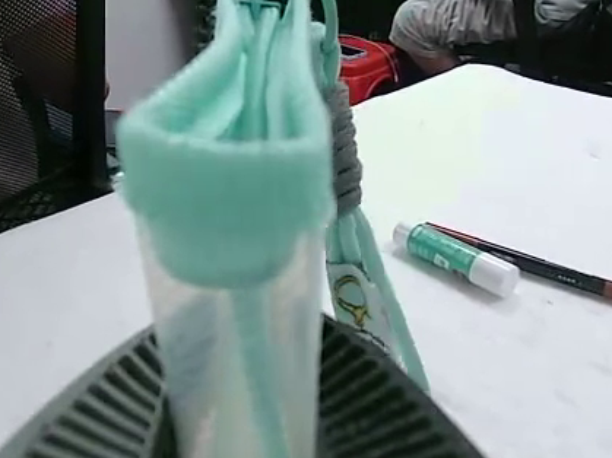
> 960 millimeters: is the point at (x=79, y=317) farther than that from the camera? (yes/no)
no
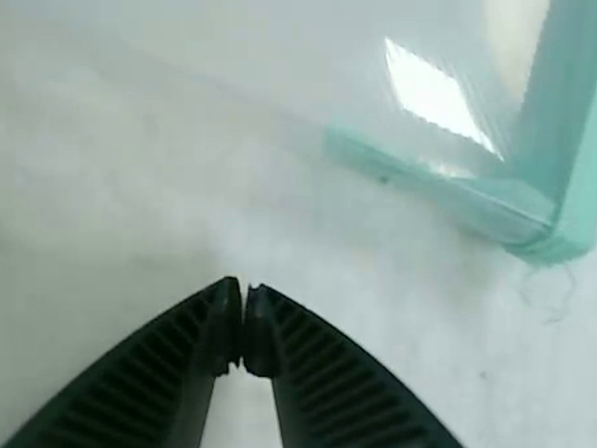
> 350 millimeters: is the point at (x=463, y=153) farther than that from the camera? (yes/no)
no
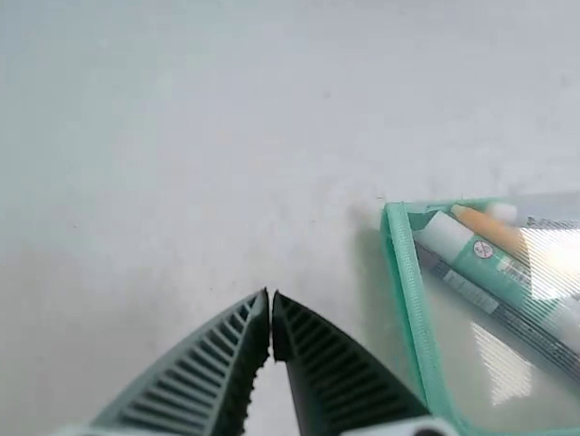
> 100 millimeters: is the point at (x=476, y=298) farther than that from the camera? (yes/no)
yes
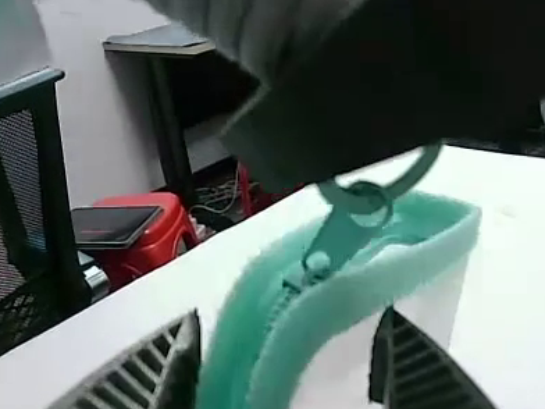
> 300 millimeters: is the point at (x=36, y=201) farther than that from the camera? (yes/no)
yes
